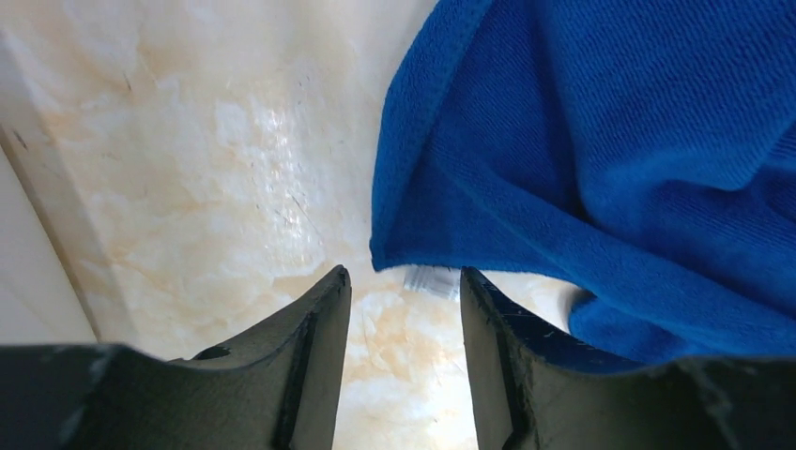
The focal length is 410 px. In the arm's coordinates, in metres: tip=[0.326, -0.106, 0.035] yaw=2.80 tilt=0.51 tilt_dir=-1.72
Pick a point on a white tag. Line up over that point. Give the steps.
White tag: at (435, 280)
Going straight down, the gripper lands at: (409, 254)
Gap right in the picture ≈ 0.010 m
Gap up in the picture ≈ -0.013 m
Picture right, in the arm's axes = (cos(yaw), sin(yaw)) = (cos(2.80), sin(2.80)) = (-0.942, 0.335)
Picture up, in the arm's axes = (-sin(yaw), cos(yaw)) = (-0.335, -0.942)
Move = gap right × picture right + gap up × picture up = 0.010 × (-0.942, 0.335) + (-0.013) × (-0.335, -0.942) = (-0.005, 0.016) m
Goal = tip + move = (0.326, -0.106) + (-0.005, 0.016) = (0.321, -0.090) m
Length of the move = √((-0.005)² + 0.016²) = 0.017 m
Lined up before the move (within 0.02 m)? 0.017 < 0.02, so yes
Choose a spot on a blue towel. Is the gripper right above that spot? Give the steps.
Blue towel: at (587, 158)
Going straight down, the gripper lands at: (409, 254)
Gap right in the picture ≈ 0.060 m
Gap up in the picture ≈ 0.044 m
Picture right, in the arm's axes = (cos(yaw), sin(yaw)) = (cos(2.80), sin(2.80)) = (-0.942, 0.335)
Picture up, in the arm's axes = (-sin(yaw), cos(yaw)) = (-0.335, -0.942)
Move = gap right × picture right + gap up × picture up = 0.060 × (-0.942, 0.335) + 0.044 × (-0.335, -0.942) = (-0.071, -0.021) m
Goal = tip + move = (0.326, -0.106) + (-0.071, -0.021) = (0.255, -0.127) m
Length of the move = √((-0.071)² + (-0.021)²) = 0.074 m
Lined up (within 0.02 m)? 0.074 ≥ 0.02, so no
